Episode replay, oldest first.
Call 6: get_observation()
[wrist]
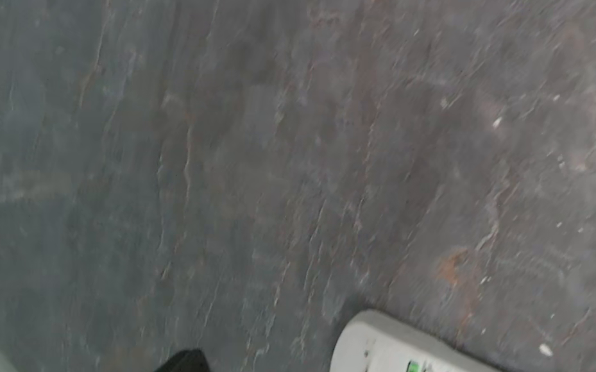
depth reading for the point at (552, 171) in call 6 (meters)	0.179
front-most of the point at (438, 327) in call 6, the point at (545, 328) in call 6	point at (545, 328) in call 6
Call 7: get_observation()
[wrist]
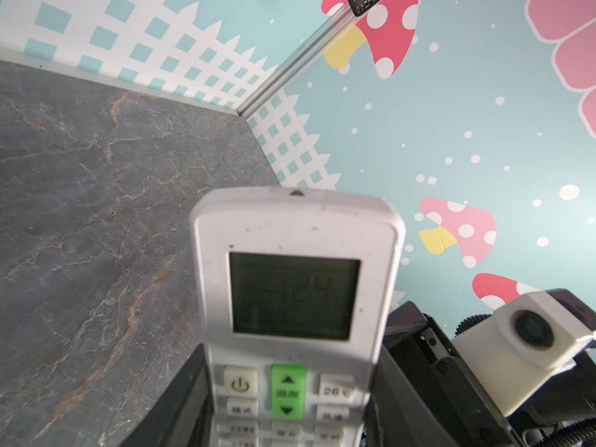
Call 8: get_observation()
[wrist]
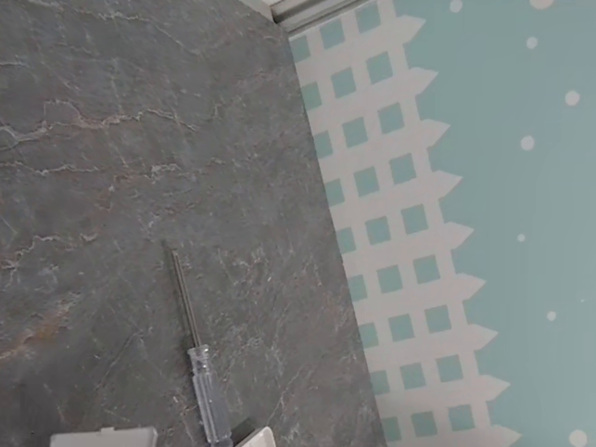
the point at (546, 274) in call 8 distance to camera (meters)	0.702
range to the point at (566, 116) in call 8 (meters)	0.697
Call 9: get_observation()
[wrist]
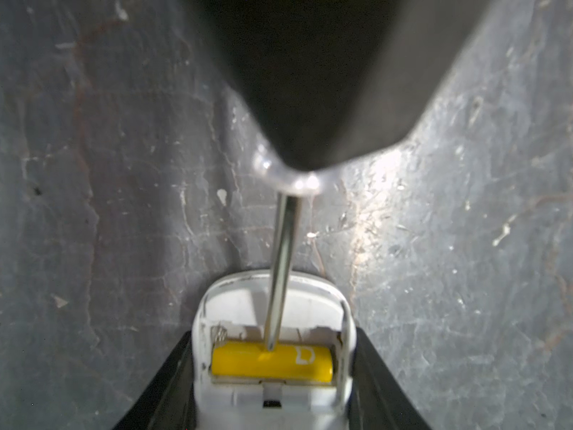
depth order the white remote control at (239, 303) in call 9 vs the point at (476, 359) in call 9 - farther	point at (476, 359) in call 9
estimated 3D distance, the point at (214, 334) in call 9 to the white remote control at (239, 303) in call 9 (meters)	0.016
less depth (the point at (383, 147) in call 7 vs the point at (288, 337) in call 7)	point at (288, 337) in call 7
